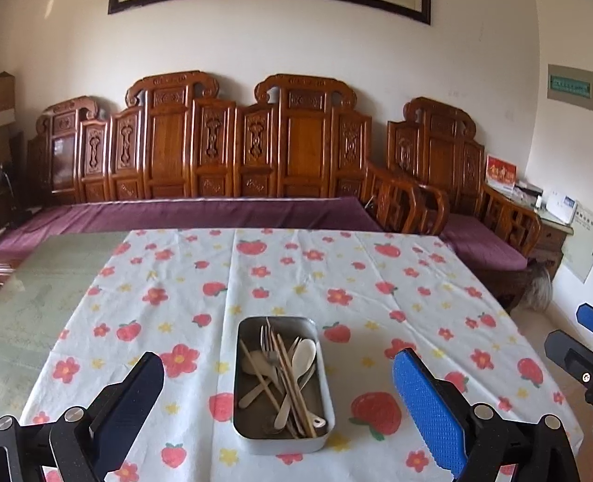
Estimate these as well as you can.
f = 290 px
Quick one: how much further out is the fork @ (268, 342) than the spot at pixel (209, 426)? About 10.1 centimetres
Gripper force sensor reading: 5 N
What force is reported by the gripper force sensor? The gripper force sensor reports a force of 5 N.
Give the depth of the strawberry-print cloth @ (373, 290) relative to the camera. About 62.2 centimetres
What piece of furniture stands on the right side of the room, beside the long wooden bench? It is a carved wooden armchair.
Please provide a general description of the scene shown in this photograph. The photograph shows an indoor room in which a table with a patterned covering occupies the foreground and holds a metal container of utensils. Carved wooden seating stands along the pale wall behind it. Parts of gripper devices are visible along the lower and right edges of the image.
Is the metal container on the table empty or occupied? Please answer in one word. Occupied
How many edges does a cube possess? Twelve edges
